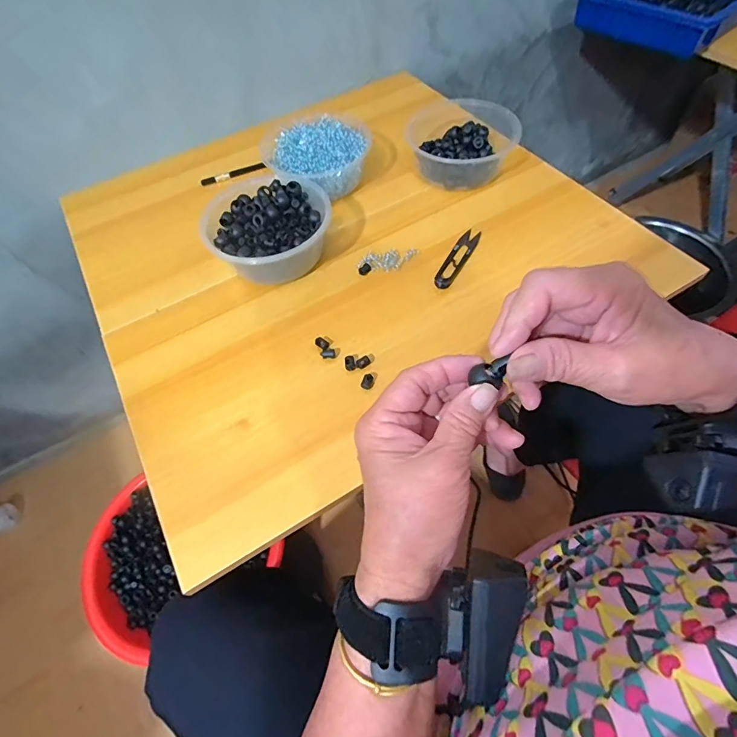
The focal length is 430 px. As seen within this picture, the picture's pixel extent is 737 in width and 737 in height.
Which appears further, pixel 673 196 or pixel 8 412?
pixel 673 196

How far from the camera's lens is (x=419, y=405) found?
229 millimetres

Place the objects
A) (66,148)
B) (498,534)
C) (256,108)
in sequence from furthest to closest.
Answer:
(498,534)
(256,108)
(66,148)

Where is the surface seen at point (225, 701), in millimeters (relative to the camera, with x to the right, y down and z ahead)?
(-107, 248, 317)

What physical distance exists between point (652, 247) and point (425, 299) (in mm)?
263

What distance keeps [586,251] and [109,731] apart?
3.194ft

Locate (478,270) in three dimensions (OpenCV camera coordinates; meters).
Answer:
(0.121, -0.107, 0.465)

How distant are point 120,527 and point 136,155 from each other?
0.59m

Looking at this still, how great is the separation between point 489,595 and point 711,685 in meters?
0.09

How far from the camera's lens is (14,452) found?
87.4cm

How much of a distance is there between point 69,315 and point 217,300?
0.42 m

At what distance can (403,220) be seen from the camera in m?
0.52

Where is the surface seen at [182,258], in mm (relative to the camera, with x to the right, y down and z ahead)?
(-225, -134, 515)

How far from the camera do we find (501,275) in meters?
0.46

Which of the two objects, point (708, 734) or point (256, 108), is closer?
point (708, 734)

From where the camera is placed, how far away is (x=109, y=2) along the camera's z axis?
48.4 cm

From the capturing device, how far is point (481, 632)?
0.692 ft

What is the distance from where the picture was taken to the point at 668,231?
37.79 inches

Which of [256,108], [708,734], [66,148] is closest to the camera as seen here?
[708,734]

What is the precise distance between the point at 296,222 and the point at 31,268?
450mm

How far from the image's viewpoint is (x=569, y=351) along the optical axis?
8.00 inches

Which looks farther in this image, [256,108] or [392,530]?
[256,108]

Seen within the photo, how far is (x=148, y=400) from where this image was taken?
407mm
